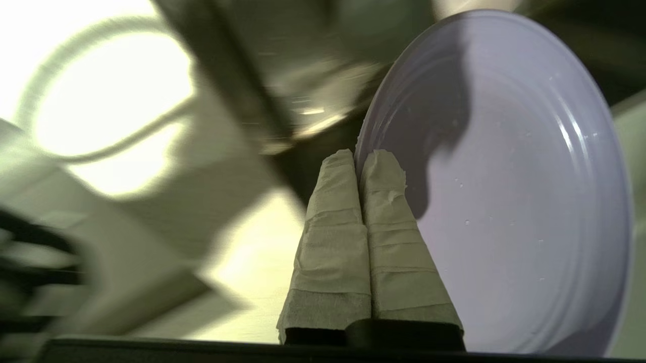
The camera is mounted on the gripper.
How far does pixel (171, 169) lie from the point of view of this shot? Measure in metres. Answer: 0.216
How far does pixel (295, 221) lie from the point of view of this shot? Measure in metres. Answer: 0.278
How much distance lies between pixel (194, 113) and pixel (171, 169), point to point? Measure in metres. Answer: 0.043
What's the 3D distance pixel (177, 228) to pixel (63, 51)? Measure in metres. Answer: 0.132
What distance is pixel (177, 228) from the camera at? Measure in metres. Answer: 0.244
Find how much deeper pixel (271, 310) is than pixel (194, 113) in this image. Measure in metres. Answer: 0.135
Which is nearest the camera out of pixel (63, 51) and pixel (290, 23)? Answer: pixel (63, 51)
